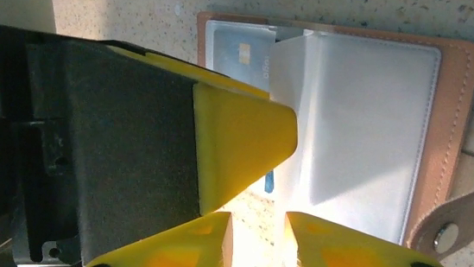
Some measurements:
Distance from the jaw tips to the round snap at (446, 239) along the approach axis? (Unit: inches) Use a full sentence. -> Moving straight along its axis, the tool tip reaches the level of the round snap at (446, 239) after 0.3 inches.
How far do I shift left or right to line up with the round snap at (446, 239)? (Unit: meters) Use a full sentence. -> Measured sideways from the fingers, the position of the round snap at (446, 239) is 0.060 meters to the right.
